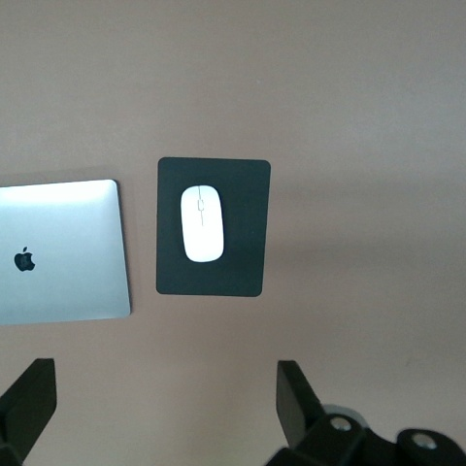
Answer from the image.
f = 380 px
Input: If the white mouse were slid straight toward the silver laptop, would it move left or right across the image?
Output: left
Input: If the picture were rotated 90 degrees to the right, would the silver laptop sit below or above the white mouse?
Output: above
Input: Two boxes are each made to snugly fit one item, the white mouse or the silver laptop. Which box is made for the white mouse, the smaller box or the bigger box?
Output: the smaller box
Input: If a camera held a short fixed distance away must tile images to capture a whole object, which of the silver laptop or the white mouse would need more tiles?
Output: the silver laptop
